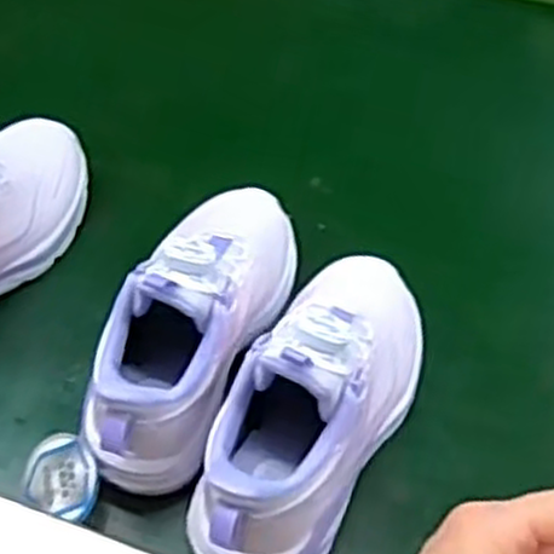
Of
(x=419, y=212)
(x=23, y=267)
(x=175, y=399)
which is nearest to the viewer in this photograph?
(x=175, y=399)

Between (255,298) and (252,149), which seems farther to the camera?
(252,149)

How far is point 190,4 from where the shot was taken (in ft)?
2.51

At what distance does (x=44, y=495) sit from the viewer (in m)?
0.50

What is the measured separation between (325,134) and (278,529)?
328 millimetres

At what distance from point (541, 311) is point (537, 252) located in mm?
54

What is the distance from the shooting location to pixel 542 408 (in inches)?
21.96

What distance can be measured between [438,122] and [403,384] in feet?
0.87

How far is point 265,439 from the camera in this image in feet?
1.62

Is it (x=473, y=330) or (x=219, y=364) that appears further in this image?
(x=473, y=330)

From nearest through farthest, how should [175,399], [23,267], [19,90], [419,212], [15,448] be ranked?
[175,399], [15,448], [23,267], [419,212], [19,90]

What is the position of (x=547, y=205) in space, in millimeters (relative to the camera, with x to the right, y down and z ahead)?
(195, -53, 680)

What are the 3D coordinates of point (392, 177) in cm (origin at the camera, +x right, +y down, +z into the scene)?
(8.4, -7.3, 67.9)

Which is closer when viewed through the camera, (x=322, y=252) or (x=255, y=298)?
(x=255, y=298)

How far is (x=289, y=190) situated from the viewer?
0.65m

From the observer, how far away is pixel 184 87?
2.398 ft

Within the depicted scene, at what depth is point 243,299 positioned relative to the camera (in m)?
0.52

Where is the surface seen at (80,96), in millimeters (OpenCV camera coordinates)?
(-158, -145, 730)

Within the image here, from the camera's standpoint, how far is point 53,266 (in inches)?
24.06

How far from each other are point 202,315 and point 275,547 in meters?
0.12

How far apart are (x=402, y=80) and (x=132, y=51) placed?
8.78 inches

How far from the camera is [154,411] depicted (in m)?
0.47

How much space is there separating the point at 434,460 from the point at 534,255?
18.5 cm
